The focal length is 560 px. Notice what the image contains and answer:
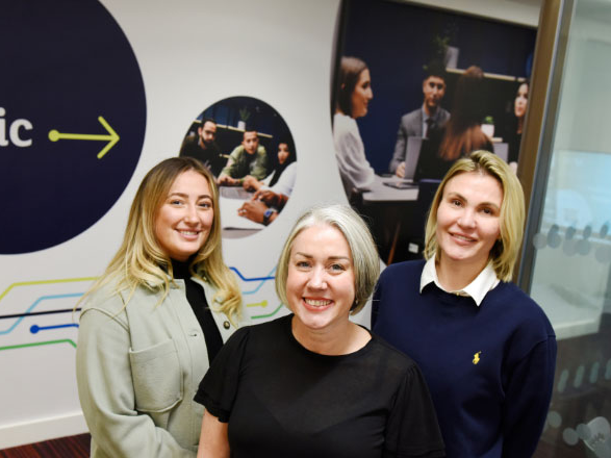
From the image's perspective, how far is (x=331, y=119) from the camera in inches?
153

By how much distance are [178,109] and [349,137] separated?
4.20ft

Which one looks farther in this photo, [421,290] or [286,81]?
[286,81]

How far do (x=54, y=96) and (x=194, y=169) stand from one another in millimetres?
1719

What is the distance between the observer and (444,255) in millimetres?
1658

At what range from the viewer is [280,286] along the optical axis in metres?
1.38

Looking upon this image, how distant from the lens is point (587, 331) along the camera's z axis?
2.38 meters

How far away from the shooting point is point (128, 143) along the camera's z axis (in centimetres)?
313

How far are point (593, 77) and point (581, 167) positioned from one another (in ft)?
1.17

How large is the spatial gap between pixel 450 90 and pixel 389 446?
3.63 meters

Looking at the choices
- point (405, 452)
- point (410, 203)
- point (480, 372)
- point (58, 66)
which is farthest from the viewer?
point (410, 203)

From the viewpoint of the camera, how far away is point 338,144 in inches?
155

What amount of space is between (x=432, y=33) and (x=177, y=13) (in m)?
1.98

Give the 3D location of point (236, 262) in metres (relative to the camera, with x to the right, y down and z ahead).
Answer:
(-0.46, 0.22, 3.67)

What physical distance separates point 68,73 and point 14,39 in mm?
302

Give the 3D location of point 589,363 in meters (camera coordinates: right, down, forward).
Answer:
(1.15, 0.55, 2.35)

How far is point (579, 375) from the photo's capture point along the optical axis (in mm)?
2382

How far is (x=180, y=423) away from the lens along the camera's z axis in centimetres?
154

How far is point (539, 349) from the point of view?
4.84 feet

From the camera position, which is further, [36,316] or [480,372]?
[36,316]

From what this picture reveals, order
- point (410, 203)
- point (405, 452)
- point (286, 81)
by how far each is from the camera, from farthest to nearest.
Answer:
1. point (410, 203)
2. point (286, 81)
3. point (405, 452)

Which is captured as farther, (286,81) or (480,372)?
(286,81)

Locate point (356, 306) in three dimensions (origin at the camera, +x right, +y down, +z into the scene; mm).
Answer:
(123, 189, 1370)
